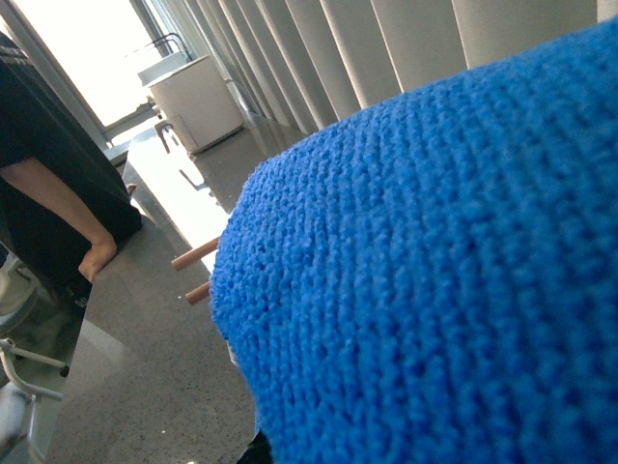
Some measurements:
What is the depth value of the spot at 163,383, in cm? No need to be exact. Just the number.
51

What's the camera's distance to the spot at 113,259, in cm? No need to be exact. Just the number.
97

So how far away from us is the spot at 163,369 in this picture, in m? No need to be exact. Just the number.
0.53

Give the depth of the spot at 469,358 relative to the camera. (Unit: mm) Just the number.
50

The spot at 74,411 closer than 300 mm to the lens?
No

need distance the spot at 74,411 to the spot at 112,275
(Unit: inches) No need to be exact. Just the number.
16

